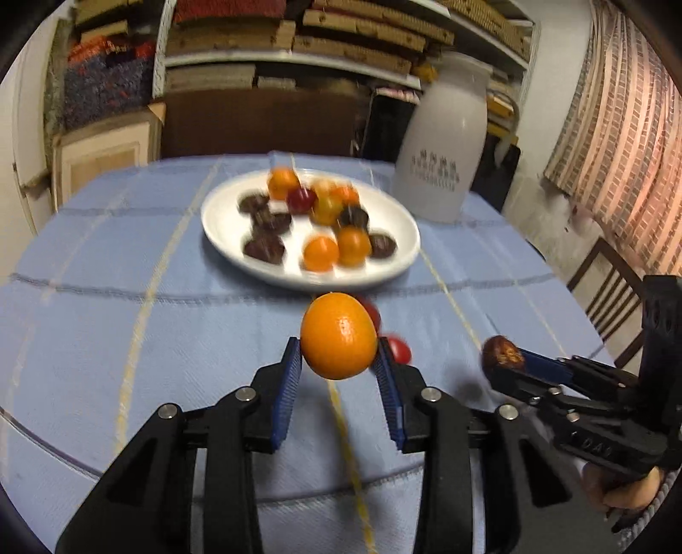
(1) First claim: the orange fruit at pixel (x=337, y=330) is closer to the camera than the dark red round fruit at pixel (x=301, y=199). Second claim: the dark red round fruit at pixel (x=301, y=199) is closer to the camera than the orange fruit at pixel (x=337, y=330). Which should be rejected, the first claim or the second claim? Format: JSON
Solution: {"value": "the second claim"}
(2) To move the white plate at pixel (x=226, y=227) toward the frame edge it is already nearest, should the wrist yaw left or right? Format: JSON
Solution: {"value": "right"}
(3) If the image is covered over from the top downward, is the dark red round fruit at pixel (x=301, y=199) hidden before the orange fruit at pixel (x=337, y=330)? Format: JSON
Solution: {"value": "yes"}
